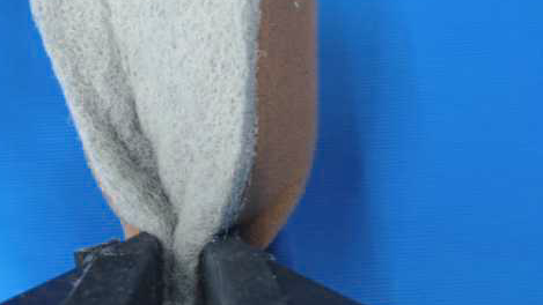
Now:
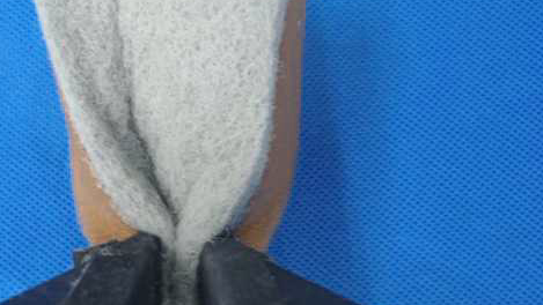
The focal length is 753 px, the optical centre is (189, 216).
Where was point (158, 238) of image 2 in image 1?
moved
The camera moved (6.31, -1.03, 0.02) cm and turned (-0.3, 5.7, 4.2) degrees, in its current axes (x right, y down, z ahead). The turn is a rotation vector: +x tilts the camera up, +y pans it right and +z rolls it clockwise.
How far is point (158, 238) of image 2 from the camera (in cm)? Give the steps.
In image 1: it moved, so can't triangulate
Estimated depth ≈ 15.3 cm
